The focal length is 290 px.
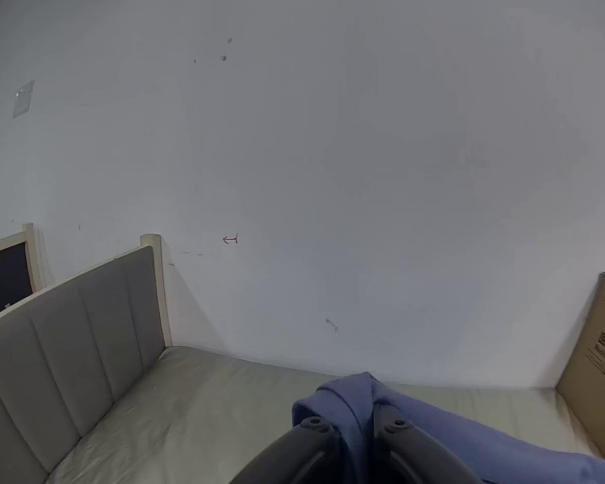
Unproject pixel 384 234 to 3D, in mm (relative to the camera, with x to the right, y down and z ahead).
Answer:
(224, -24, 790)

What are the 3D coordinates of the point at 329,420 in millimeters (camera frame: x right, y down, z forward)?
(7, 61, 88)

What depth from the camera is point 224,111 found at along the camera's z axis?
81.0cm

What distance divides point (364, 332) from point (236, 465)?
536mm

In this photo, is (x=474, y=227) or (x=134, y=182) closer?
(x=474, y=227)

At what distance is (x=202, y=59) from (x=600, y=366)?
1.63 m

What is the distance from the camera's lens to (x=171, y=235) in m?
0.93

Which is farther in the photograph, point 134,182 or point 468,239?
point 134,182

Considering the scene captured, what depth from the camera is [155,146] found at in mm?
875

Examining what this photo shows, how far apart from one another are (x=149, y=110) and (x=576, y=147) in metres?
1.35

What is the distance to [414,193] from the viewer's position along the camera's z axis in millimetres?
750

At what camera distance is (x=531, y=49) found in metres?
0.57

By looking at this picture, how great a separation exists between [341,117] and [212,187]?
1.388 ft

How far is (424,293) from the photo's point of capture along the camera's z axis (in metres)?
0.80

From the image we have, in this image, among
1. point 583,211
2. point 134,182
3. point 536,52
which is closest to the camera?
point 536,52

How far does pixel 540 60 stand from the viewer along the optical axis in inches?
22.50

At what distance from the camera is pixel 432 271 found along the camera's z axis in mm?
781

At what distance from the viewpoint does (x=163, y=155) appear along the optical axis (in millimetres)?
876

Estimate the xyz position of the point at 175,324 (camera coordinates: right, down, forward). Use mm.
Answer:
(-473, 284, 996)

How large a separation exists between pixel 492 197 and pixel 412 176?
0.24 metres

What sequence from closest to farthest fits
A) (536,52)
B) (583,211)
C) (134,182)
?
(536,52) < (583,211) < (134,182)

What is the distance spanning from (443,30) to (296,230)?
72.4cm

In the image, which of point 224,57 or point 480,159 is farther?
point 224,57
